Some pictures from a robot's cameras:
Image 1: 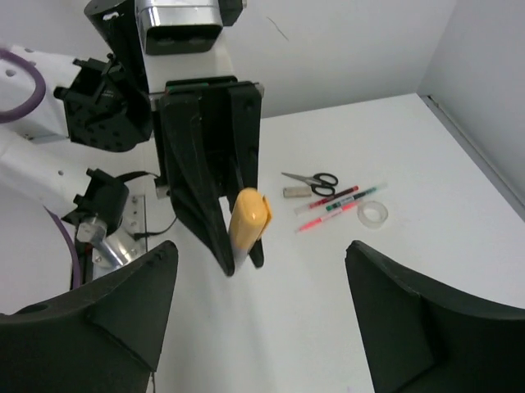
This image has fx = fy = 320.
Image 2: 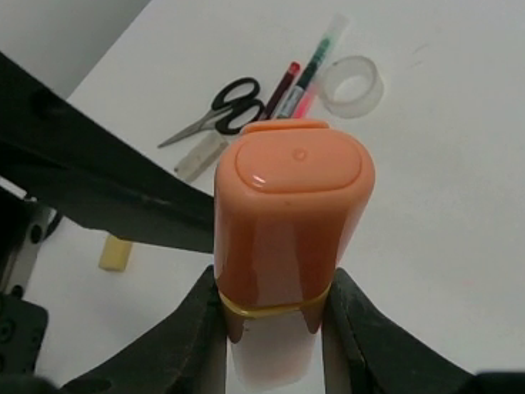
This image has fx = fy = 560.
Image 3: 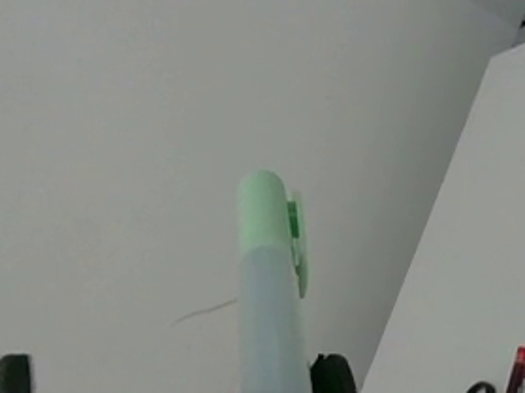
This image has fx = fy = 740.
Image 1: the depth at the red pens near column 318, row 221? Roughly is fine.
60 cm.
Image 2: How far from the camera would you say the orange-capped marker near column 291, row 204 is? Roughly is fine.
8 cm.
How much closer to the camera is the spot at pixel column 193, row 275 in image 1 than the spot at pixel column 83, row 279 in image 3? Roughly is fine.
22 cm.
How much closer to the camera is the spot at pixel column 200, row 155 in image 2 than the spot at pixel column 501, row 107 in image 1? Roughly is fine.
18 cm.
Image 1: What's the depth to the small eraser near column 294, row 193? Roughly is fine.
63 cm.
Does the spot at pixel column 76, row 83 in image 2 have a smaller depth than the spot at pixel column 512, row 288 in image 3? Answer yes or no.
No.
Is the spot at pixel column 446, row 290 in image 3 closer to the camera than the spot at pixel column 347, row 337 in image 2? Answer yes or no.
No.
